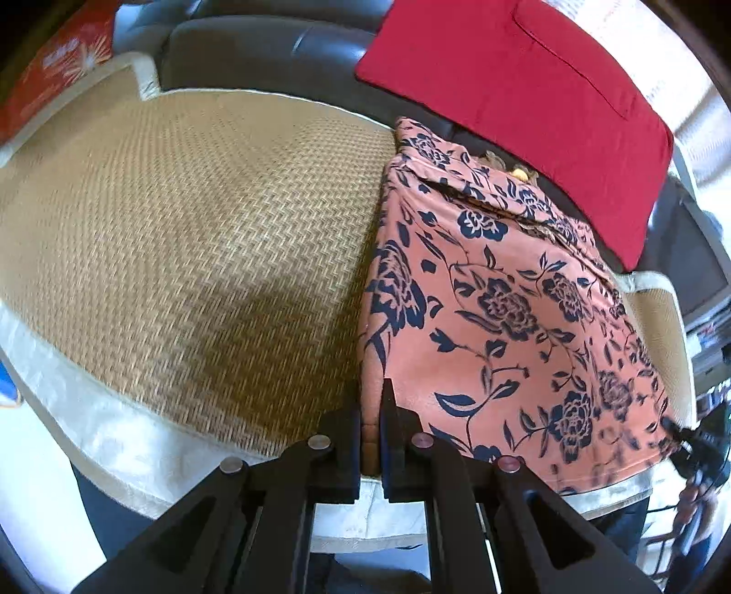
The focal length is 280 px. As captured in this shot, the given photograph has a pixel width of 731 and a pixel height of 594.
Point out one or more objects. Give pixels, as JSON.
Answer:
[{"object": "woven straw mat", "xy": [192, 220]}, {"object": "red cushion", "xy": [526, 101]}, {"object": "red box", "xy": [55, 69]}]

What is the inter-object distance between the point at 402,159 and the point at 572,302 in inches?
9.97

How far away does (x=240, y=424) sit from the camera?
0.404ft

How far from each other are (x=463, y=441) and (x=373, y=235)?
15.5 centimetres

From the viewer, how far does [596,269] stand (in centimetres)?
32.6

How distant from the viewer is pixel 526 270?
0.26 meters

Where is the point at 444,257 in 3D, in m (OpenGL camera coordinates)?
(0.068, 0.045, -0.230)

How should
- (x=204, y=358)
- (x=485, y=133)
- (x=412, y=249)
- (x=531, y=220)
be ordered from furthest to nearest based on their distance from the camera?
(x=485, y=133)
(x=531, y=220)
(x=412, y=249)
(x=204, y=358)

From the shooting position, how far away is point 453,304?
0.21m

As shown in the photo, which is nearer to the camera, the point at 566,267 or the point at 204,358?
the point at 204,358

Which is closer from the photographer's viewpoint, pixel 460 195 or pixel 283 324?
pixel 283 324

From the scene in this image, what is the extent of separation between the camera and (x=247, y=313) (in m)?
0.15

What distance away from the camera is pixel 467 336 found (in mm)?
196

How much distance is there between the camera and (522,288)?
0.25 m

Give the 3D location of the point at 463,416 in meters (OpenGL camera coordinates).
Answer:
(0.062, -0.066, -0.159)

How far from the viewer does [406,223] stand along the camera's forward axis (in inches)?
8.96

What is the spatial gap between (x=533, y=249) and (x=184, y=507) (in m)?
0.36

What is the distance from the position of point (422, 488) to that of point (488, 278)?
0.694 ft
